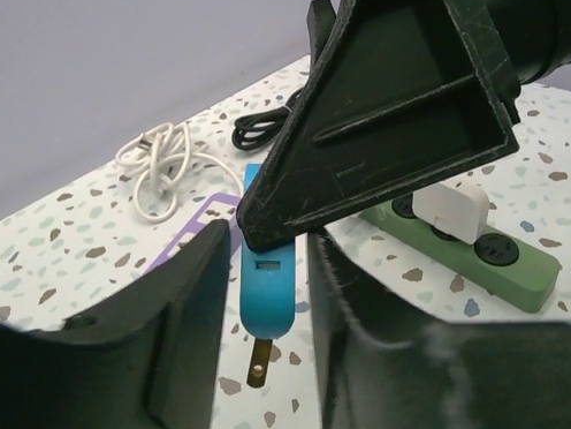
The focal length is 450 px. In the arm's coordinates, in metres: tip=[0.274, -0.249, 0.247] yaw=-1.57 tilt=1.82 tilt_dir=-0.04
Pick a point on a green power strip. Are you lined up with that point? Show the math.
Green power strip: at (524, 280)
Where the gripper would land if it went straight down: (268, 231)
Gap right in the picture ≈ 0.174 m
Gap up in the picture ≈ 0.134 m (as if seen from straight overhead; perspective puts the point's pixel below the landing spot)
Picture right, in the arm's axes = (cos(yaw), sin(yaw)) = (cos(-1.57), sin(-1.57)) = (0.001, -1.000)
Picture up, in the arm's axes = (-sin(yaw), cos(yaw)) = (1.000, 0.001)
Move = gap right · picture right + gap up · picture up = 0.174 · (0.001, -1.000) + 0.134 · (1.000, 0.001) = (0.134, -0.174) m
Target = tip + move = (0.274, -0.249) + (0.134, -0.174) = (0.408, -0.423) m
Distance to move = √(0.134² + (-0.174)²) = 0.220 m
Lined up (within 0.02 m)? 0.220 ≥ 0.02, so no
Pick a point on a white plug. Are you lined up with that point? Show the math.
White plug: at (455, 210)
Where the gripper would land if it went straight down: (268, 231)
Gap right in the picture ≈ 0.129 m
Gap up in the picture ≈ 0.180 m
Picture right, in the arm's axes = (cos(yaw), sin(yaw)) = (cos(-1.57), sin(-1.57)) = (0.001, -1.000)
Picture up, in the arm's axes = (-sin(yaw), cos(yaw)) = (1.000, 0.001)
Move = gap right · picture right + gap up · picture up = 0.129 · (0.001, -1.000) + 0.180 · (1.000, 0.001) = (0.180, -0.129) m
Target = tip + move = (0.274, -0.249) + (0.180, -0.129) = (0.454, -0.378) m
Distance to move = √(0.180² + (-0.129)²) = 0.221 m
Lined up (within 0.02 m)? 0.221 ≥ 0.02, so no
